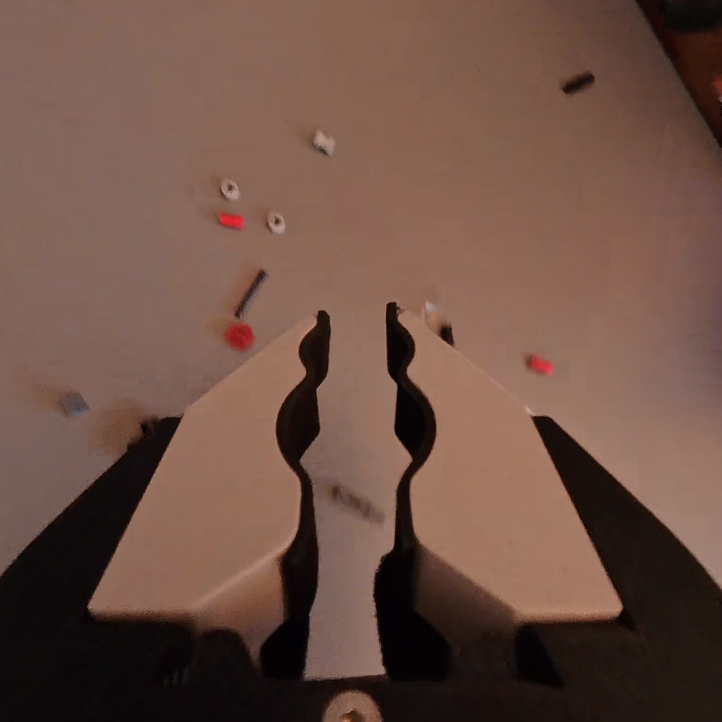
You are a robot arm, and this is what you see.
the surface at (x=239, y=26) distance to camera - 256 millimeters
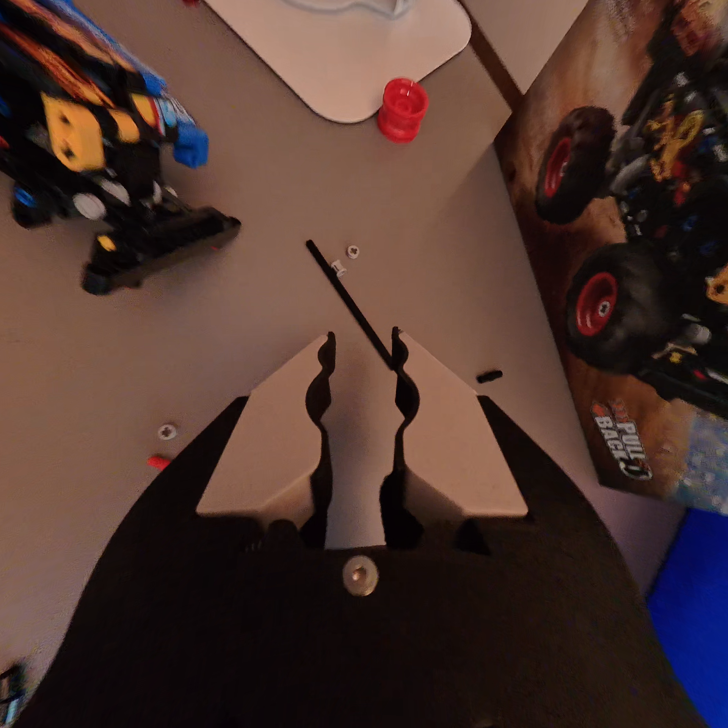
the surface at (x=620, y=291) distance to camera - 166 millimeters
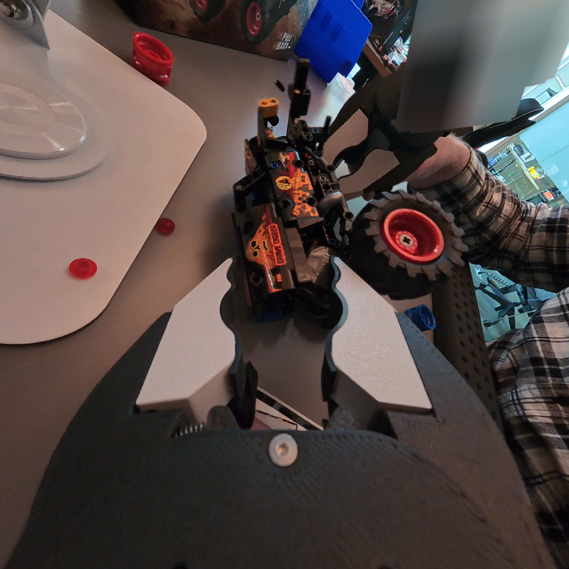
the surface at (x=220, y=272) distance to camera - 116 millimeters
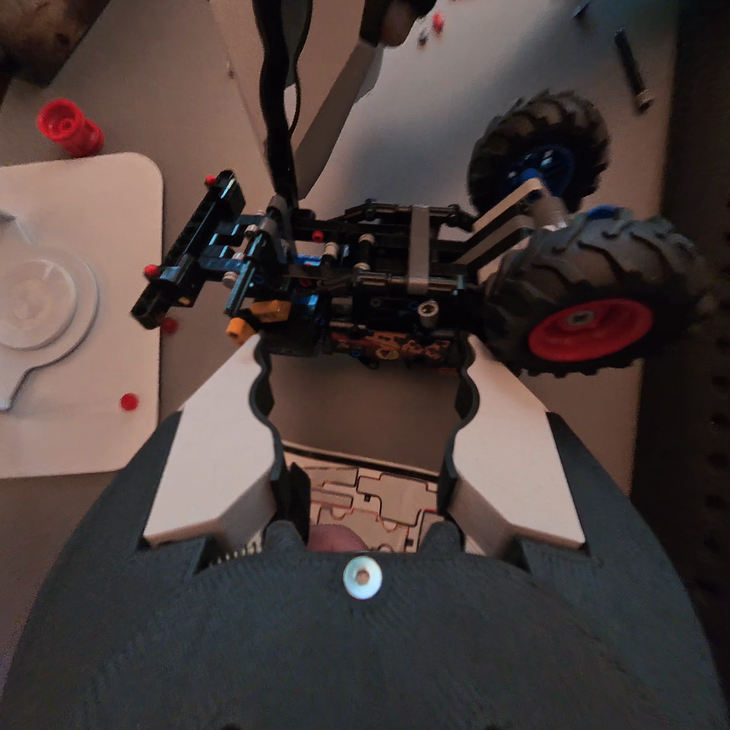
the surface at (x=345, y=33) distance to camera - 105 millimeters
